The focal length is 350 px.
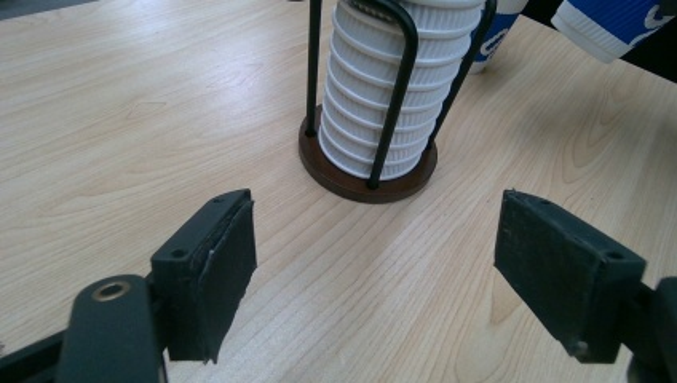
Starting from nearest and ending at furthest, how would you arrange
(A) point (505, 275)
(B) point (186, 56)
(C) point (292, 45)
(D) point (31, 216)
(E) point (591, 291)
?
(E) point (591, 291) < (A) point (505, 275) < (D) point (31, 216) < (B) point (186, 56) < (C) point (292, 45)

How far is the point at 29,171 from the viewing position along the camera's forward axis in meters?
0.22

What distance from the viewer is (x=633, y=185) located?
0.958 feet

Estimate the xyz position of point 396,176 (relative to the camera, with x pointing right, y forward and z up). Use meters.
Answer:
(0.041, 0.241, 0.010)

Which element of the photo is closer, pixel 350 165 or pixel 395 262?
pixel 395 262

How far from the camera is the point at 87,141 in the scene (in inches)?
9.43

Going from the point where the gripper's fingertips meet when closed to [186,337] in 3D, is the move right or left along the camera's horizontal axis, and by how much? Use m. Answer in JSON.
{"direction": "left", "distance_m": 0.041}

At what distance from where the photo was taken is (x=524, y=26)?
18.65 inches

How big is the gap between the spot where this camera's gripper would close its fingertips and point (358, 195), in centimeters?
12.2

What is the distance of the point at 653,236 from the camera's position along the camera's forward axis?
0.26m

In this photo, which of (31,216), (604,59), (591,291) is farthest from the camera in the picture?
(604,59)

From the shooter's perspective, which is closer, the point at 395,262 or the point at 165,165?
the point at 395,262

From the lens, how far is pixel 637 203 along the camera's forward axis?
279 mm

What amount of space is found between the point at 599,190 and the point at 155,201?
33.8 centimetres

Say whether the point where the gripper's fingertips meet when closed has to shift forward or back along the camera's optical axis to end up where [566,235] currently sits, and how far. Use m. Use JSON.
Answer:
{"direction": "back", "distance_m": 0.039}

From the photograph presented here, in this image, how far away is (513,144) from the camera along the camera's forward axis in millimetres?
306

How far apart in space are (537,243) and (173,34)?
37.1cm

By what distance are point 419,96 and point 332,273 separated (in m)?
0.11

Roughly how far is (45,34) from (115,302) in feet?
1.22

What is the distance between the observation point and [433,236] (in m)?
0.23

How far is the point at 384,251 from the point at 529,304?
0.14 metres

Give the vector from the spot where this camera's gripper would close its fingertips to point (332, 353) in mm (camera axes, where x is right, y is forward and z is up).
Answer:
(-13, 63, -77)

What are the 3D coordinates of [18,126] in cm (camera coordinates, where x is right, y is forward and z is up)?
(-22.2, 23.8, 4.4)

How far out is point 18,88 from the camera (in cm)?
26.2

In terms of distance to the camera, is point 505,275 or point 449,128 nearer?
point 505,275

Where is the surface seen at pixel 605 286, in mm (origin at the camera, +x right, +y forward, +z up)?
(51, 65, -18)

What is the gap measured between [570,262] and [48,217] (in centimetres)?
25.2
